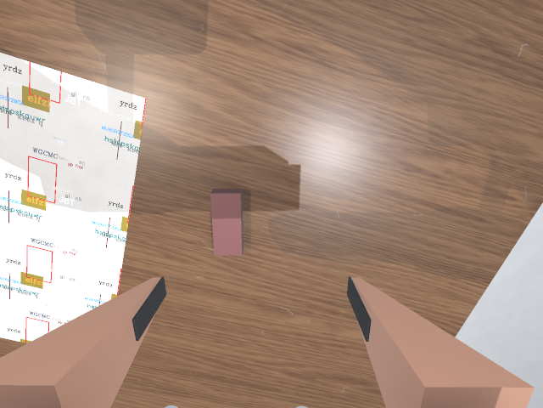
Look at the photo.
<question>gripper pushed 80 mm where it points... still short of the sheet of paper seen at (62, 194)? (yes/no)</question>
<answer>yes</answer>
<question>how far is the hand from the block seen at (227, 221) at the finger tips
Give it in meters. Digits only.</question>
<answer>0.103</answer>
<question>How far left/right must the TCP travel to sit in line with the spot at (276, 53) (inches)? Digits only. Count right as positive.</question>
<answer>0.4</answer>
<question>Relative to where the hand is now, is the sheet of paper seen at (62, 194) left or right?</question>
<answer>left</answer>
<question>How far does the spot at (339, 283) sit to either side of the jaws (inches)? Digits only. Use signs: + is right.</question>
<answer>3.1</answer>
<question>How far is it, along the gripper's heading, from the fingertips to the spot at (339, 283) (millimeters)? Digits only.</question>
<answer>117</answer>
